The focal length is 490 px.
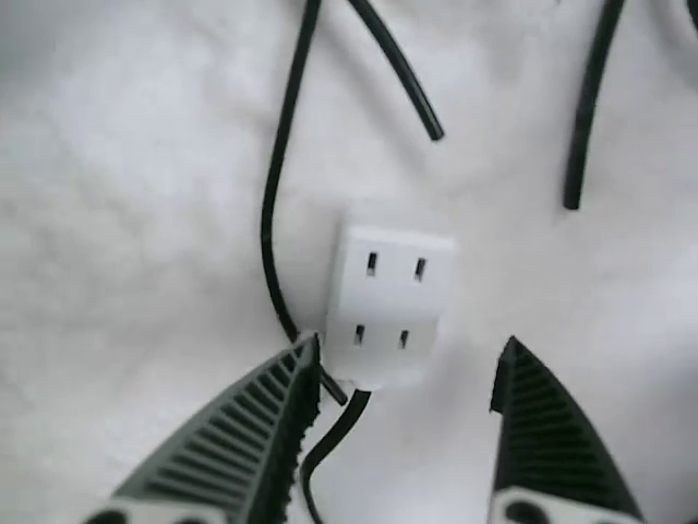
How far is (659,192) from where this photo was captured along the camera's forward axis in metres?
0.126

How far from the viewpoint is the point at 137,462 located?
0.185 m

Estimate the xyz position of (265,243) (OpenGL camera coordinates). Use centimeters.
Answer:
(-1.9, 0.3, -13.1)

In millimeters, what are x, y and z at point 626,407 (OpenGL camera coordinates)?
(100, -52, -172)

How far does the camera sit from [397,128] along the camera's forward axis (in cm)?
11.6

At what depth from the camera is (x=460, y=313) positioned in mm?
148

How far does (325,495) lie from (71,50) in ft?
0.568

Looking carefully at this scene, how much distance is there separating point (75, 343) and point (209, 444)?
3.32 inches

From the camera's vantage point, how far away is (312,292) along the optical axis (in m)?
0.142

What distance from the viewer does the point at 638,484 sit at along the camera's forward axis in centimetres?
19.8

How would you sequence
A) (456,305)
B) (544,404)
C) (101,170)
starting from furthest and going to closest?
(456,305) > (101,170) > (544,404)

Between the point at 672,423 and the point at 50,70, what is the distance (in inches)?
8.63

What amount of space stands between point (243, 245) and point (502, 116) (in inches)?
2.84

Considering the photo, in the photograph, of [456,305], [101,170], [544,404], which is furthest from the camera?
[456,305]

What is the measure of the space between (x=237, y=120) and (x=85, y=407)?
117 mm

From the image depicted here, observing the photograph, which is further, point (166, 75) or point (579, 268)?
point (579, 268)

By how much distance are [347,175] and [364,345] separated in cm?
4.9

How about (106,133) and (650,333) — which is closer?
(106,133)

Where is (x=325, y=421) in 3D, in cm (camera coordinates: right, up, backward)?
(-0.4, -5.7, -17.2)

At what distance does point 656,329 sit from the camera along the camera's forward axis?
0.152 m

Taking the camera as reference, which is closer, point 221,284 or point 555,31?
point 555,31

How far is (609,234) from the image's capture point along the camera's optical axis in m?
0.133

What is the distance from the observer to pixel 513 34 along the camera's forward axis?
0.104m
